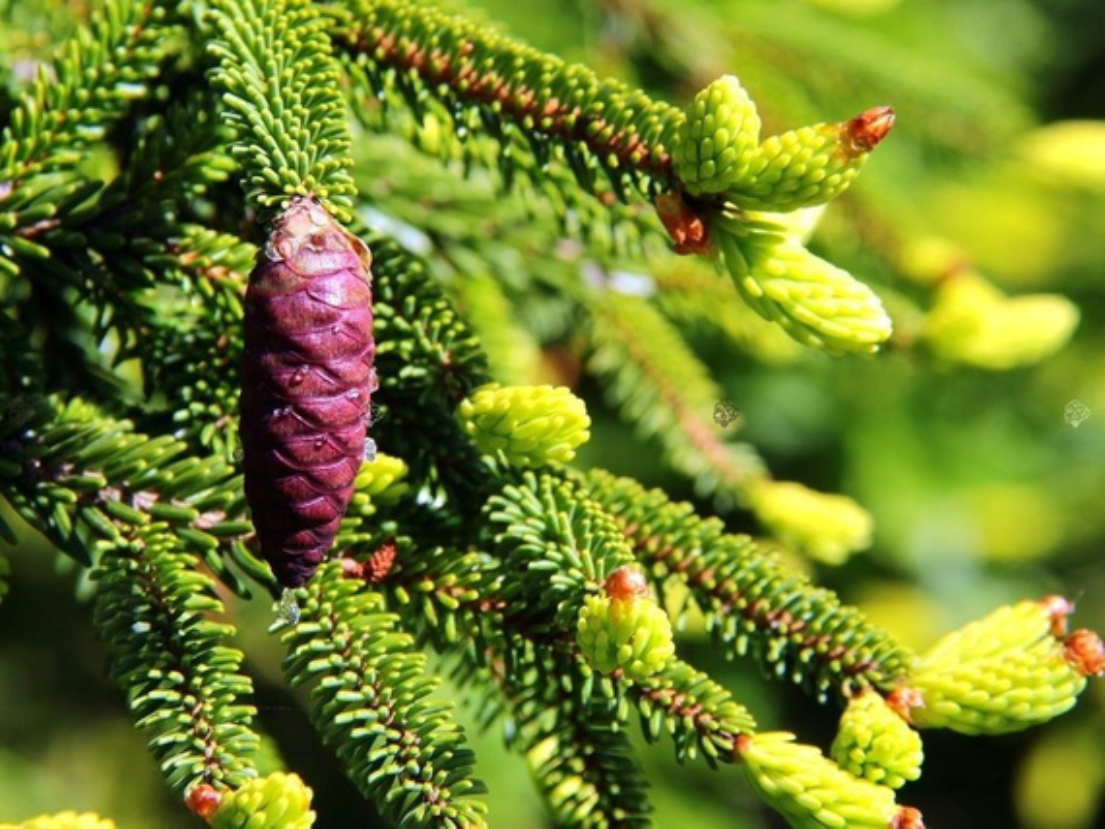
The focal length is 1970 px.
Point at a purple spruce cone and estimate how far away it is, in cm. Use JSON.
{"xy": [307, 384], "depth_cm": 30.8}
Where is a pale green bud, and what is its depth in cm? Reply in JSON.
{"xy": [995, 675], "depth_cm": 34.1}
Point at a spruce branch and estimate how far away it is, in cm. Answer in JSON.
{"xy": [753, 595], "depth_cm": 35.4}
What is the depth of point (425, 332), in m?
0.36
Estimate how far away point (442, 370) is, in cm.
35.5
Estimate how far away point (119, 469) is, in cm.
34.2
